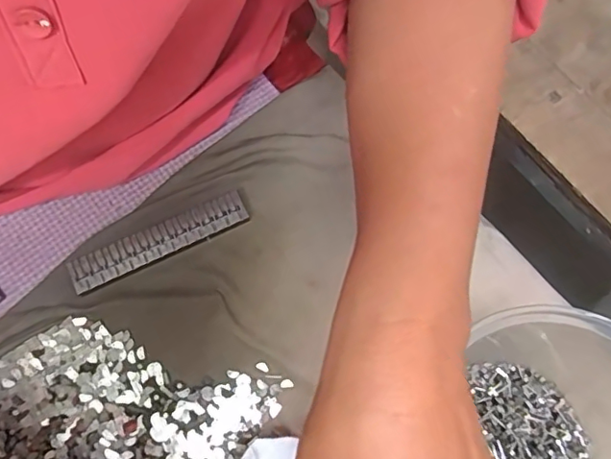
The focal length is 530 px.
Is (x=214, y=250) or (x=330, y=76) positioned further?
(x=330, y=76)

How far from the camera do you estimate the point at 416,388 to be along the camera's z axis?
0.520 ft

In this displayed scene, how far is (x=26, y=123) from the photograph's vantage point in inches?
9.01

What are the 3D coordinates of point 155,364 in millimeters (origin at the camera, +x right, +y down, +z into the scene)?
(-79, 70, 293)

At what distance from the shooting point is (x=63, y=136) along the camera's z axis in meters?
0.241

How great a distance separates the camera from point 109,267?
0.976ft

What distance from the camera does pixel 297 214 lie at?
1.041 feet

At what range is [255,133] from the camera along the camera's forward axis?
0.329 m

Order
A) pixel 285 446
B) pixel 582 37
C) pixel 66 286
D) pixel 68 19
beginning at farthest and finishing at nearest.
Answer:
pixel 582 37 > pixel 66 286 > pixel 285 446 > pixel 68 19

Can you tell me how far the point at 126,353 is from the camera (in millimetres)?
294

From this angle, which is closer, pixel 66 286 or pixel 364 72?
pixel 364 72

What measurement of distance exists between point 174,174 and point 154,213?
1.06 inches

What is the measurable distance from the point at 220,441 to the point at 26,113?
0.598 feet

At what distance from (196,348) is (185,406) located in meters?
0.029

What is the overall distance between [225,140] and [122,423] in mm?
164

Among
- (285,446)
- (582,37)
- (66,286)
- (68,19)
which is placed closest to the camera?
(68,19)

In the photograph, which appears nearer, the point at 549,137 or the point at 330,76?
the point at 549,137

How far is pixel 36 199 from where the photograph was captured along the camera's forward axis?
1.009ft

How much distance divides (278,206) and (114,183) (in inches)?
3.80

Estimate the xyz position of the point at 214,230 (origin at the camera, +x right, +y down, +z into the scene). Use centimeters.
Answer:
(-5.1, 0.0, 30.5)

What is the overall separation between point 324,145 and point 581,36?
18.2cm

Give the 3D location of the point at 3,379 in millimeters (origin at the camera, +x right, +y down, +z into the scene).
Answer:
(-154, 75, 287)

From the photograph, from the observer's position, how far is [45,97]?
0.220 meters
